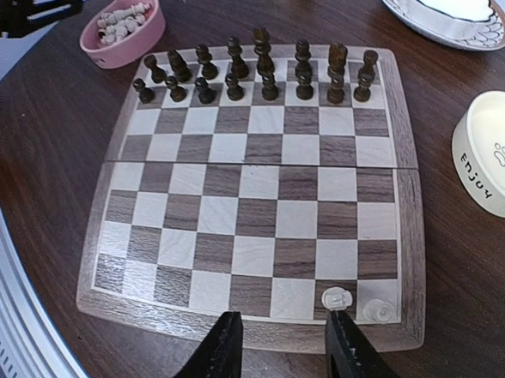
For the tool tip to get to the pink cat-eared bowl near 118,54, move it 21.0 cm to the left, 9.7 cm up and 28.9 cm forward.
Counting only the direction the gripper points, the board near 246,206 is ahead of the jaw tips by 13.0 cm.
Seen from the gripper's frame, the fingertips reach the pawn near 178,93 by moving 10.0 cm to the left, 4.9 cm up and 20.8 cm forward.
